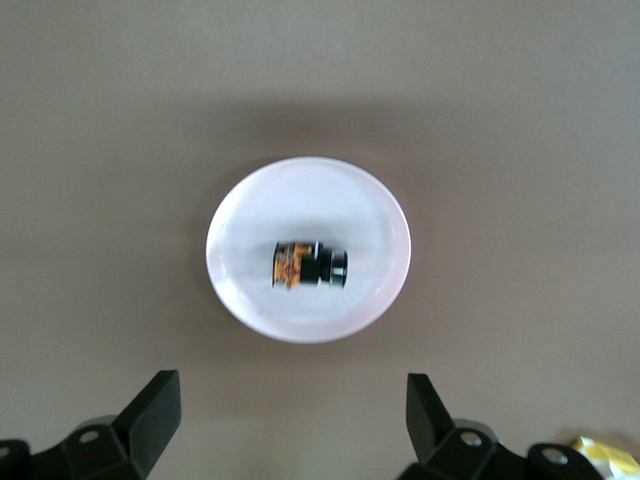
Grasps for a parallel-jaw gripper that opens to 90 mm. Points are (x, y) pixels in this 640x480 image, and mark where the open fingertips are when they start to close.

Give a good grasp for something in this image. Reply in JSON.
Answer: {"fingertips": [[303, 288], [311, 229]]}

